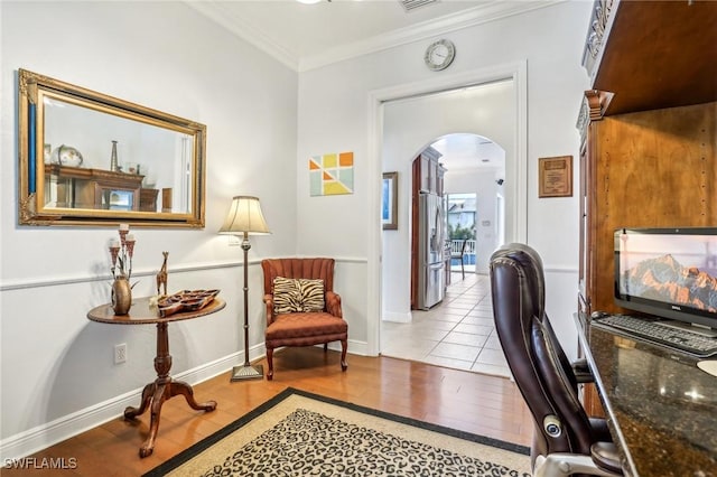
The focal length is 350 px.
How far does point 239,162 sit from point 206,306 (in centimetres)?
148

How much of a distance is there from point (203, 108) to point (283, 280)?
162 cm

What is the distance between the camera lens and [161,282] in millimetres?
2307

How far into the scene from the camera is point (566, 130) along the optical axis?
8.66 ft

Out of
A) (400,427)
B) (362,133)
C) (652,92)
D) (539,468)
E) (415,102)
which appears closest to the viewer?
(539,468)

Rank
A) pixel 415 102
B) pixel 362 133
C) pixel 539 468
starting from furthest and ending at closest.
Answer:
pixel 415 102 > pixel 362 133 > pixel 539 468

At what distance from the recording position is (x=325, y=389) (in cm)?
264

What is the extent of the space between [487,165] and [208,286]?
27.9 ft

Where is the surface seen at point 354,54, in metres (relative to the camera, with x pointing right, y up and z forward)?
(-0.04, 1.86, 3.50)

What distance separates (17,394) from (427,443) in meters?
2.21

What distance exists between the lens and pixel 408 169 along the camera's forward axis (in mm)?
4773

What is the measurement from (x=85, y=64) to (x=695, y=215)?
3.38 m

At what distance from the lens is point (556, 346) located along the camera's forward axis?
1.16 meters

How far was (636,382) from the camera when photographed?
951 mm

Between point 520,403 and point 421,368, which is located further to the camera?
point 421,368

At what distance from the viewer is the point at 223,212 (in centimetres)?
300

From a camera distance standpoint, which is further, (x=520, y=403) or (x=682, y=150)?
(x=520, y=403)

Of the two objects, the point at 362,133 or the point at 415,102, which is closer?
the point at 362,133

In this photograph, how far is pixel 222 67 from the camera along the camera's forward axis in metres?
2.96

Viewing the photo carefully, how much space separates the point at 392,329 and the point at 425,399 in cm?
187

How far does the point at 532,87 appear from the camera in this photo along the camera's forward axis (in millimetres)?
2756

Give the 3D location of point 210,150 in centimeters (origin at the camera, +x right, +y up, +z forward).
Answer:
(-123, 73, 287)

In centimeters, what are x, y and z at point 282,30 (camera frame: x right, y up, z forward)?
(-71, 194, 323)
